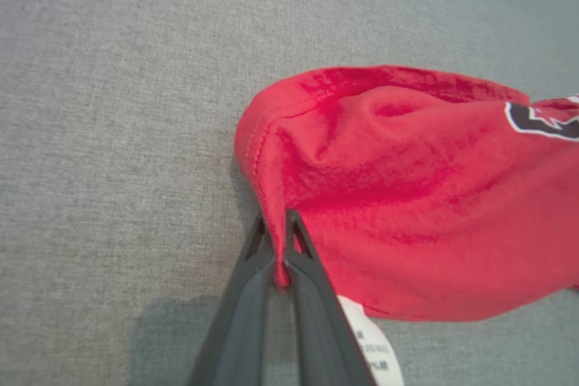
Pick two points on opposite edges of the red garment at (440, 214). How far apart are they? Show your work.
True span ≈ 13.4 cm
Opposite edges: (440, 72), (440, 320)
Apparent span = 320 − 72 = 248 px
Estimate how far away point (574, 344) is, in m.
0.149
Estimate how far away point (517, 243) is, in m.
0.139
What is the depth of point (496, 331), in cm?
13.4
